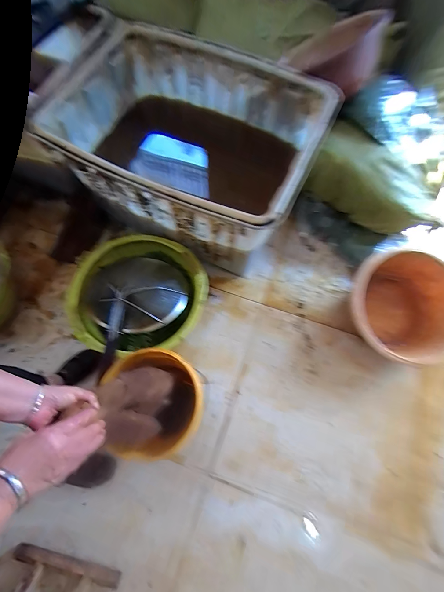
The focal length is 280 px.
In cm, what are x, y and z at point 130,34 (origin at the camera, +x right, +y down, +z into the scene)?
(-29.1, -83.1, 87.6)

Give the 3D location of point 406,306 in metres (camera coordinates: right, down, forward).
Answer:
(0.663, 0.037, 0.992)

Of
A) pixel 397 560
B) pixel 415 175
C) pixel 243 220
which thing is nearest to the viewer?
pixel 243 220

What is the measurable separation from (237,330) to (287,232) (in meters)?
0.46

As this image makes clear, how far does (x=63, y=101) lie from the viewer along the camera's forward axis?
764 mm

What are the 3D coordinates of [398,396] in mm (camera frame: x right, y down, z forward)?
(597, 341, 934)

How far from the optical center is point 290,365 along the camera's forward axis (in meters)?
0.97

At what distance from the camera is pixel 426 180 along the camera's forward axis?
3.398 ft

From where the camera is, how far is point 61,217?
43.30 inches

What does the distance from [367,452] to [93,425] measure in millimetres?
848

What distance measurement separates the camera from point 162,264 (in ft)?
3.07

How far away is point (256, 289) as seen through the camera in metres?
1.05

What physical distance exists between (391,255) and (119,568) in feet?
4.25

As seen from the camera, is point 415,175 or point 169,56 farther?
point 415,175

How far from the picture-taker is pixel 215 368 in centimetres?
95.4

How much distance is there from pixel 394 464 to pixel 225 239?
2.854ft

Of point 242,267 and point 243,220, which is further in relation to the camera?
point 242,267

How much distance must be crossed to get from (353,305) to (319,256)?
0.27m

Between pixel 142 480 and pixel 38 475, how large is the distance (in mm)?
588

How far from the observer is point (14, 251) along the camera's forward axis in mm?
1071

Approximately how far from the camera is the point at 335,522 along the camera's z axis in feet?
2.76

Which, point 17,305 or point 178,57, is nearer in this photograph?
point 178,57

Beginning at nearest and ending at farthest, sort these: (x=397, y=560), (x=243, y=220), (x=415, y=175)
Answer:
(x=243, y=220) < (x=397, y=560) < (x=415, y=175)
